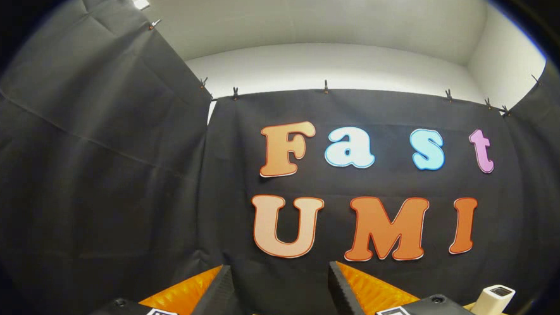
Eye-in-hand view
### From this vantage point, how far off is the spot at (264, 21)?
In this image, the depth of the spot at (264, 21) is roughly 71.3 inches.

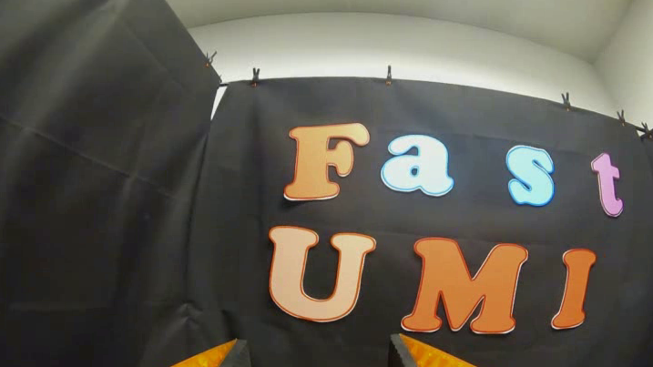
### From this vantage point, how far off is the spot at (235, 49)?
In this image, the depth of the spot at (235, 49) is roughly 88.5 inches.

